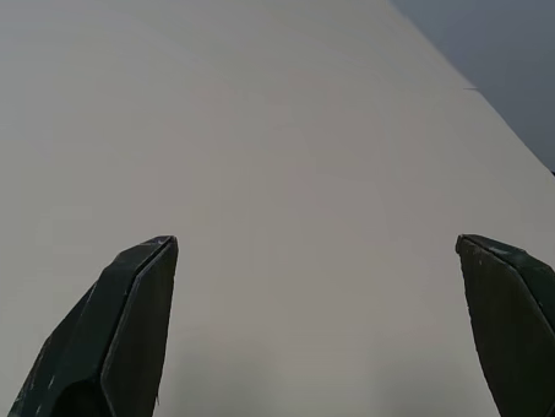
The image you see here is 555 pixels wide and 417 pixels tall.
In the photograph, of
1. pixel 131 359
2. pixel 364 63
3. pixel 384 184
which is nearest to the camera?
pixel 131 359

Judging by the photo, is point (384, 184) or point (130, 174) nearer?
point (130, 174)

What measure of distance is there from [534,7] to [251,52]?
0.938 m

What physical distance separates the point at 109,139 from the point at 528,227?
10.08 inches

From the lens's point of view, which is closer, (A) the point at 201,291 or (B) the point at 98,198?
(A) the point at 201,291

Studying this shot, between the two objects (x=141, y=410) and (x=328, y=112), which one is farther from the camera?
(x=328, y=112)

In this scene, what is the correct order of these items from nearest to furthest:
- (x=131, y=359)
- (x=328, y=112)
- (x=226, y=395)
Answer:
(x=131, y=359), (x=226, y=395), (x=328, y=112)

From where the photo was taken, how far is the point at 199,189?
264mm

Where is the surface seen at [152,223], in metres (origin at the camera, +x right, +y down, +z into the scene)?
(-0.061, 0.008, 0.236)

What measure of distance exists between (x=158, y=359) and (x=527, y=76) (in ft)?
4.521

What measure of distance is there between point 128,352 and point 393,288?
6.50 inches

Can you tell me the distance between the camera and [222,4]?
0.522 meters

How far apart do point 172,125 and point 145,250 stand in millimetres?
214

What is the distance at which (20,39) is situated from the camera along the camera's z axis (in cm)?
36.8

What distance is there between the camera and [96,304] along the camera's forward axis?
0.088 metres

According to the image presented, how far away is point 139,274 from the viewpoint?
98 millimetres

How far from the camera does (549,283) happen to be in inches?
3.61

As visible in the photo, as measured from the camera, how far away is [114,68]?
35.9 centimetres

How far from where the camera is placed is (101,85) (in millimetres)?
334

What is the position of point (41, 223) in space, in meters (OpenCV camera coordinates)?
(-0.109, 0.007, 0.223)

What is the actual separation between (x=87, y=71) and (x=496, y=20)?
1039 mm

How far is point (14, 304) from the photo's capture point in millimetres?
186

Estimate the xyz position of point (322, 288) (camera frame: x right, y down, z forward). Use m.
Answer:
(0.021, 0.037, 0.221)
